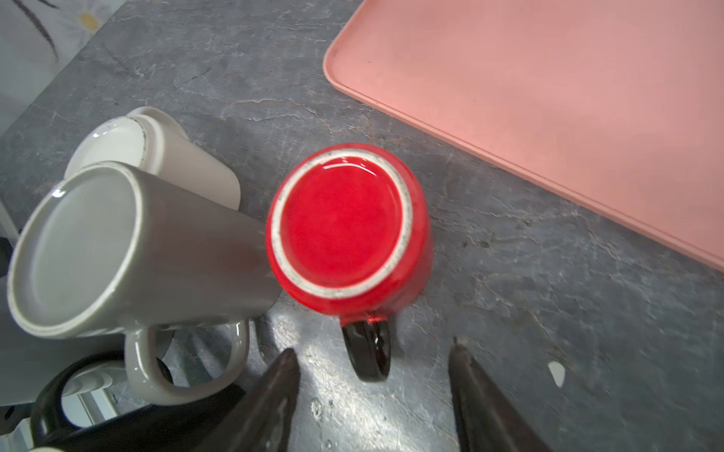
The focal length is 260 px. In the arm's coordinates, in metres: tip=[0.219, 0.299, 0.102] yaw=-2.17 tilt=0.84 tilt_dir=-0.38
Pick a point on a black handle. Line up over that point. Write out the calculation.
Black handle: pixel (373, 372)
Spot straight below the gripper: (400, 340)
Gap right in the image ≈ -0.009 m
Gap up in the image ≈ -0.011 m
Image right, in the arm's axes = (cos(yaw), sin(yaw)) = (cos(-2.17), sin(-2.17)) = (-0.564, -0.826)
Image up, in the arm's axes = (-sin(yaw), cos(yaw)) = (0.826, -0.564)
Move = gap right · image right + gap up · image up = -0.009 · (-0.564, -0.826) + (-0.011) · (0.826, -0.564) = (-0.004, 0.014) m
Target = tip + move = (0.219, 0.299) + (-0.004, 0.014) = (0.215, 0.313) m
Distance to move = √((-0.004)² + 0.014²) = 0.015 m
Lined up before moving (within 0.02 m)? 0.015 < 0.02, so yes
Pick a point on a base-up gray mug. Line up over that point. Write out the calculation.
Base-up gray mug: pixel (137, 259)
Spot straight below the gripper: (400, 340)
Gap right in the image ≈ -0.094 m
Gap up in the image ≈ 0.037 m
Image right, in the arm's axes = (cos(yaw), sin(yaw)) = (cos(-2.17), sin(-2.17)) = (-0.564, -0.826)
Image up, in the arm's axes = (-sin(yaw), cos(yaw)) = (0.826, -0.564)
Move = gap right · image right + gap up · image up = -0.094 · (-0.564, -0.826) + 0.037 · (0.826, -0.564) = (0.084, 0.057) m
Target = tip + move = (0.219, 0.299) + (0.084, 0.057) = (0.303, 0.356) m
Distance to move = √(0.084² + 0.057²) = 0.102 m
Lined up before moving (within 0.02 m)? 0.102 ≥ 0.02, so no
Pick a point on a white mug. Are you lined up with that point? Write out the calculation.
White mug: pixel (144, 140)
Spot straight below the gripper: (400, 340)
Gap right in the image ≈ -0.156 m
Gap up in the image ≈ 0.121 m
Image right, in the arm's axes = (cos(yaw), sin(yaw)) = (cos(-2.17), sin(-2.17)) = (-0.564, -0.826)
Image up, in the arm's axes = (-sin(yaw), cos(yaw)) = (0.826, -0.564)
Move = gap right · image right + gap up · image up = -0.156 · (-0.564, -0.826) + 0.121 · (0.826, -0.564) = (0.188, 0.061) m
Target = tip + move = (0.219, 0.299) + (0.188, 0.061) = (0.407, 0.360) m
Distance to move = √(0.188² + 0.061²) = 0.198 m
Lined up (within 0.02 m)? 0.198 ≥ 0.02, so no
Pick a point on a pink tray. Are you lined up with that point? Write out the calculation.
Pink tray: pixel (577, 91)
Spot straight below the gripper: (400, 340)
Gap right in the image ≈ 0.145 m
Gap up in the image ≈ 0.168 m
Image right, in the arm's axes = (cos(yaw), sin(yaw)) = (cos(-2.17), sin(-2.17)) = (-0.564, -0.826)
Image up, in the arm's axes = (-sin(yaw), cos(yaw)) = (0.826, -0.564)
Move = gap right · image right + gap up · image up = 0.145 · (-0.564, -0.826) + 0.168 · (0.826, -0.564) = (0.057, -0.215) m
Target = tip + move = (0.219, 0.299) + (0.057, -0.215) = (0.276, 0.084) m
Distance to move = √(0.057² + (-0.215)²) = 0.222 m
Lined up (within 0.02 m)? 0.222 ≥ 0.02, so no
